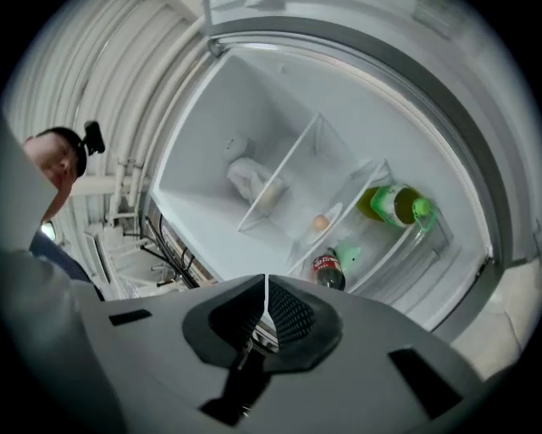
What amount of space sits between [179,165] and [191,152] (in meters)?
0.051

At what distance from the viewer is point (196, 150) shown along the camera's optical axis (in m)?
0.313

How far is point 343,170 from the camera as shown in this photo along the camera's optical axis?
19.81 inches

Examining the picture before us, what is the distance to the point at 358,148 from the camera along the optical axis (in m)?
0.289

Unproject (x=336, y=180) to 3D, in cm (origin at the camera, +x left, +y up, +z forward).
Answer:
(-29.5, 15.4, 52.9)

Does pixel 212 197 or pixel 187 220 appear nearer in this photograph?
pixel 187 220

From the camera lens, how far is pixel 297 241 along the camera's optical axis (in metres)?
0.589

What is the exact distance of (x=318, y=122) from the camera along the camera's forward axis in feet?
1.003

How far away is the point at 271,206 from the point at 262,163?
222 mm

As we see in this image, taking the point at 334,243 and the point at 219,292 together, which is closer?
the point at 219,292

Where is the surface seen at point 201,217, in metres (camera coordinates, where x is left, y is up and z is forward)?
(0.198, -0.007, 0.335)

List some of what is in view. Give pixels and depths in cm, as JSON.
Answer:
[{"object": "egg", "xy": [321, 223], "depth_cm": 33.0}]

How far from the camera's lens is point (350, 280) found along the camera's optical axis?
0.523 m

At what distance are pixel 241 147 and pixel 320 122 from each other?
0.930 ft

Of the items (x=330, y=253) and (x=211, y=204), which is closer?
(x=211, y=204)

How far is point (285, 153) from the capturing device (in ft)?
1.889

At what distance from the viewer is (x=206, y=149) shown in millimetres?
335

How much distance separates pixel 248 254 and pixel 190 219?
181 mm
